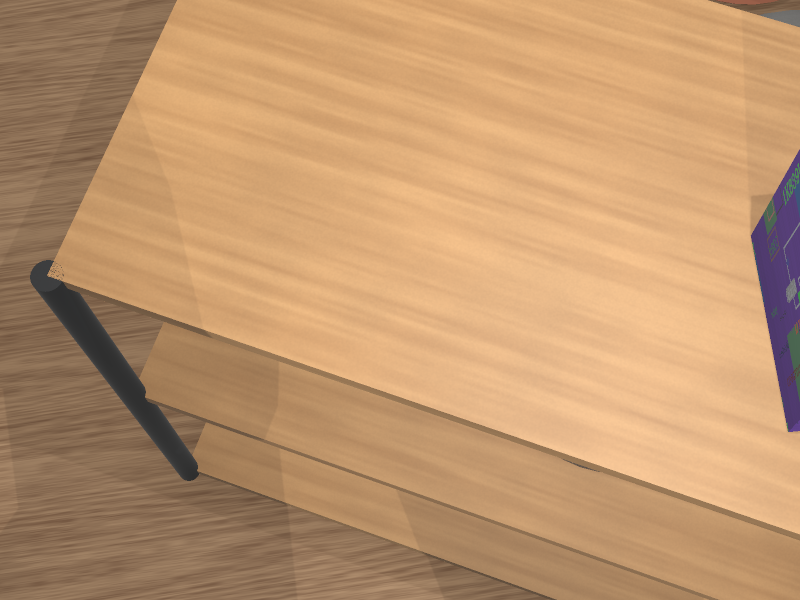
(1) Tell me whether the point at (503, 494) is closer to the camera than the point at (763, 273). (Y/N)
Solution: N
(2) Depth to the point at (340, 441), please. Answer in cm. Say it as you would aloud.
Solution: Fifty-six centimetres
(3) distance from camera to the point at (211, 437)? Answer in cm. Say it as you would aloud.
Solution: Seventy centimetres
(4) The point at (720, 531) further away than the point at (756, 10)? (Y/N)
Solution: N
